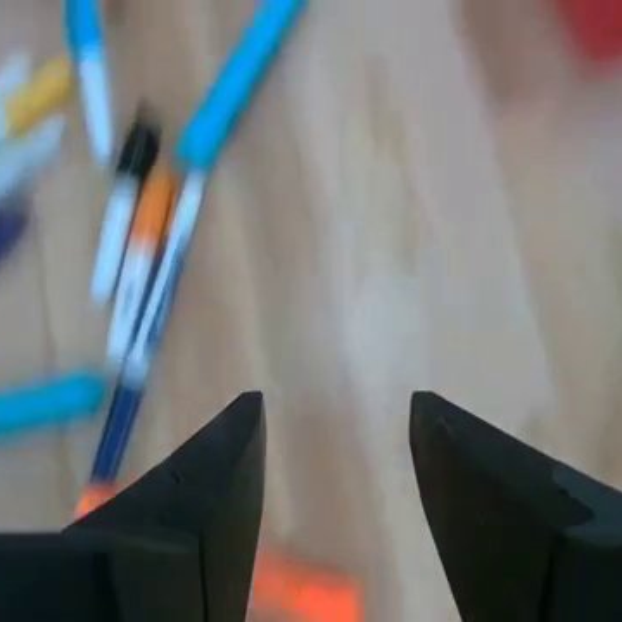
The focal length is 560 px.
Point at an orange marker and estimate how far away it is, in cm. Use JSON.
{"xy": [161, 187], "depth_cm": 24.5}
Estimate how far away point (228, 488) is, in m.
0.070
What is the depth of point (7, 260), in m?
0.244
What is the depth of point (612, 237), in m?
0.275
